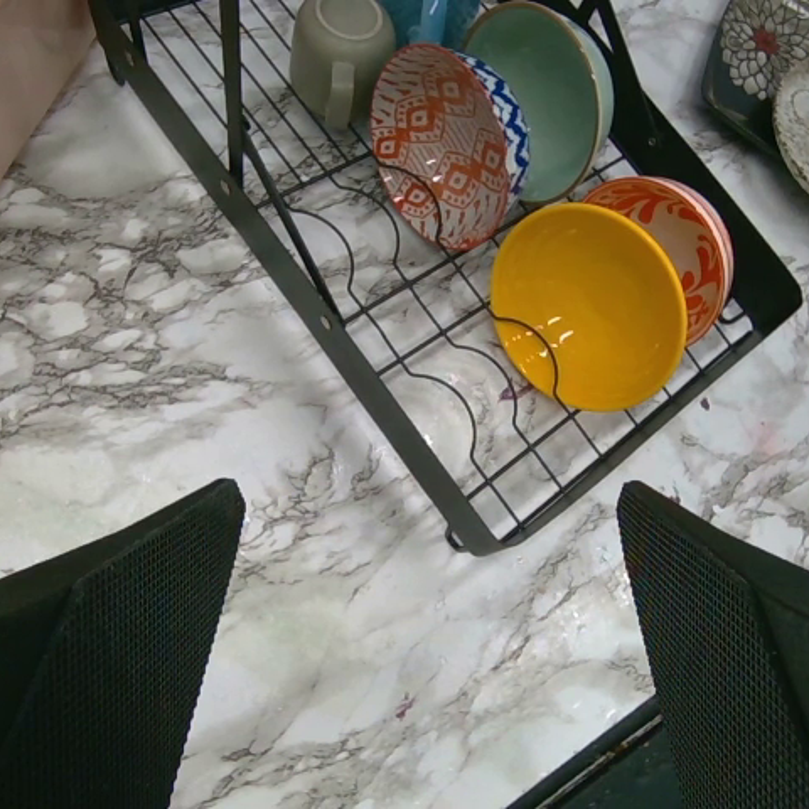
Question: Of the yellow bowl near 582,277 and the mug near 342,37, which would the gripper's fingertips have to travel a shorter distance to reach?
Options: the mug | the yellow bowl
Answer: the yellow bowl

Question: Between the rack near 395,307 and the mint green bowl near 551,66, which sits closer to the robot's fingertips?
Options: the rack | the mint green bowl
Answer: the rack

